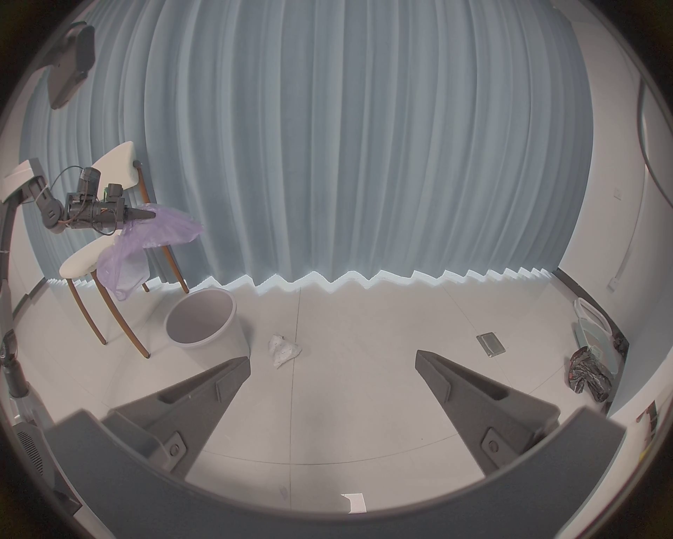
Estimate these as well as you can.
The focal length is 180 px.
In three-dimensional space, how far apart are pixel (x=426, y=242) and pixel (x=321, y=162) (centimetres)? Just about 60.8 cm.
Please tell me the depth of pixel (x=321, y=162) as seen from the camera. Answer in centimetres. Close to 62.7 cm.
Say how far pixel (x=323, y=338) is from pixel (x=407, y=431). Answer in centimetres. About 42.1 cm apart.
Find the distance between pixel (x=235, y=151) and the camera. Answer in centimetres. 53.9 cm from the camera.
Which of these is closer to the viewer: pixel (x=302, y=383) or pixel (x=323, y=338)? It looks like pixel (x=302, y=383) is nearer.
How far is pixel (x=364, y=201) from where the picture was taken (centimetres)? Roughly 71.8 cm.
